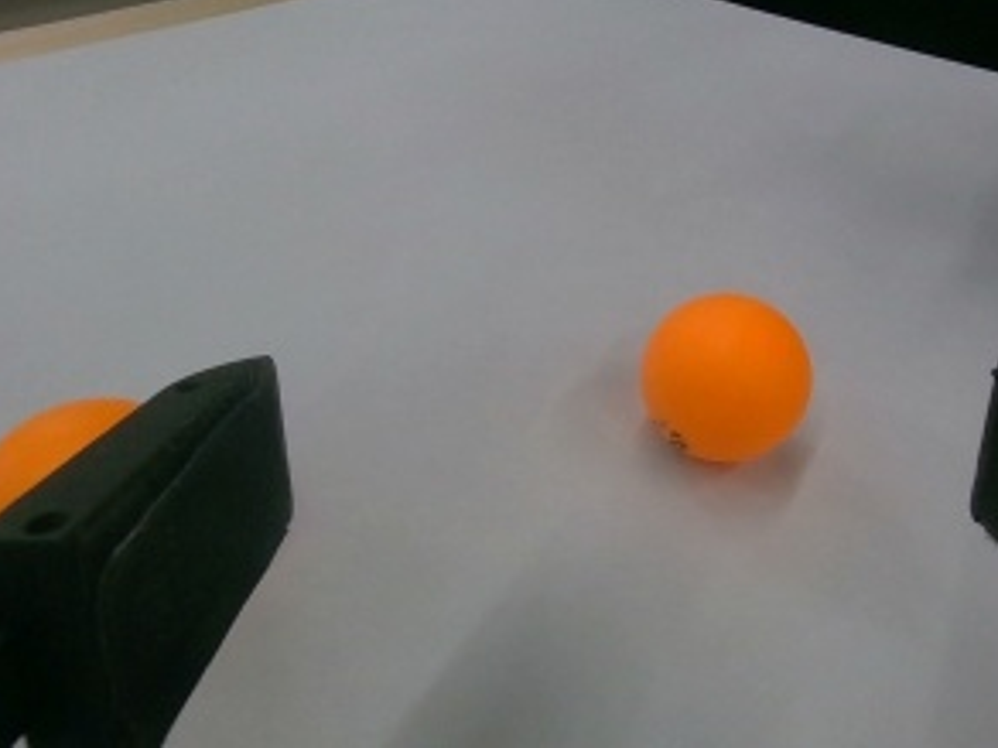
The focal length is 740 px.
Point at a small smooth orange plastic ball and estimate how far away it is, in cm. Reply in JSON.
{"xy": [726, 360], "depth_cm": 16.2}
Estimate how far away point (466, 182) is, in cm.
28.0
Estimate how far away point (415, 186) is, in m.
0.274
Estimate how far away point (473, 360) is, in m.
0.206
